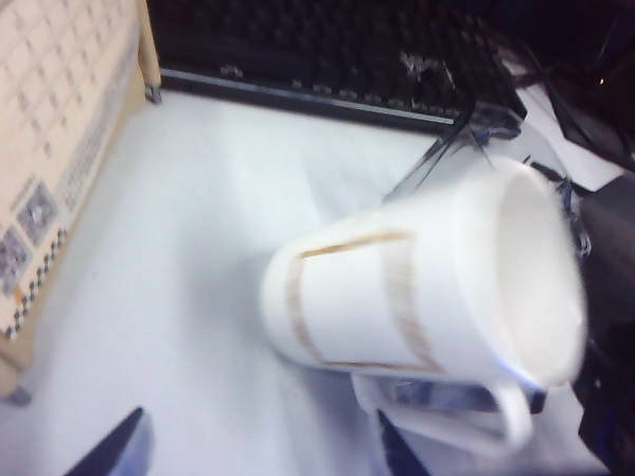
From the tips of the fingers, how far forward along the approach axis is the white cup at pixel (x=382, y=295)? 63 mm
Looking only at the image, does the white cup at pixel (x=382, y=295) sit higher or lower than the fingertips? higher
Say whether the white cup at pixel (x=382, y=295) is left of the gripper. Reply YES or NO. NO
